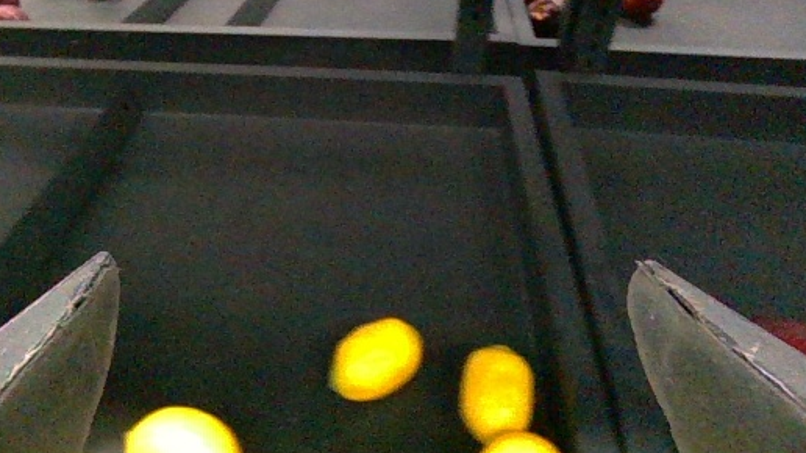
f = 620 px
### sideways move needed to align with the lemon seen at x=181, y=452?
10.7 cm to the left

### Along the approach direction, how far must the gripper still advance to reach the lemon seen at x=181, y=452?
18.9 cm

### My camera shows the lemon seen at x=181, y=452; should I move up or down in this frame to point straight at it?
down

